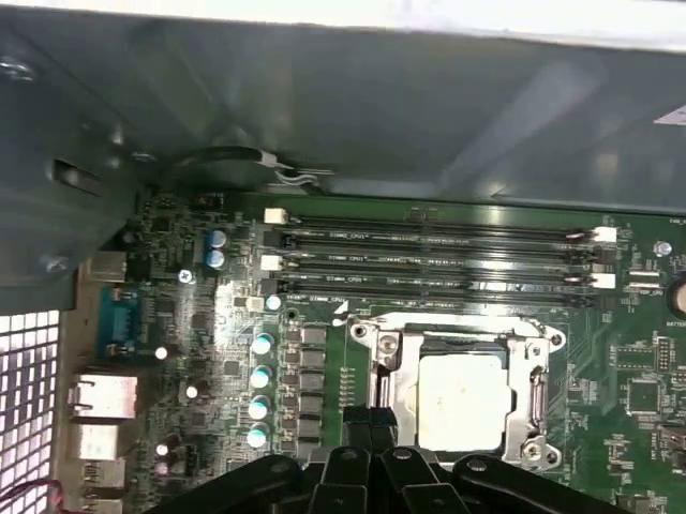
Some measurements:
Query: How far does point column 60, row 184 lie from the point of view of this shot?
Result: Roughly 11.3 centimetres from the viewpoint.
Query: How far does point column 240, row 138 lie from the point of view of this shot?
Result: Roughly 13.9 centimetres from the viewpoint.
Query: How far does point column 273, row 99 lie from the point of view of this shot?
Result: Roughly 10.6 centimetres from the viewpoint.
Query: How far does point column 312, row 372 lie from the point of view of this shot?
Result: Roughly 19.6 centimetres from the viewpoint.
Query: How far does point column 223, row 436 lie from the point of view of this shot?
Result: Roughly 19.7 centimetres from the viewpoint.
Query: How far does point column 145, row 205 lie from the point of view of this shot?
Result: Roughly 19.9 centimetres from the viewpoint.
